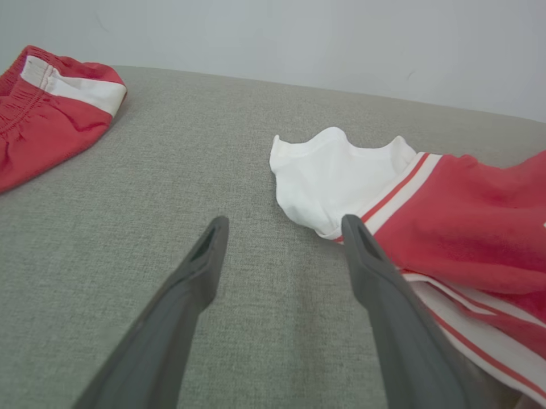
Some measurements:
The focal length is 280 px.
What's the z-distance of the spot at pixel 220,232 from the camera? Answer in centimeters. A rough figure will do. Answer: 10 cm or so.
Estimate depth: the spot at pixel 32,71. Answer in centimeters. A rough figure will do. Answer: The camera is 22 cm from the spot at pixel 32,71.
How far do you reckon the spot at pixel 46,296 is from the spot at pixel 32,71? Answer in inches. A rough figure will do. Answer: Looks like 7 in.
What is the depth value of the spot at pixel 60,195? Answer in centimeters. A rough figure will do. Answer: I'd estimate 19 cm.
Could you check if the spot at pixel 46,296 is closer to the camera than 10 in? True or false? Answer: True
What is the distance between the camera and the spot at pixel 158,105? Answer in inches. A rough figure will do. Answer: 12 in, roughly.
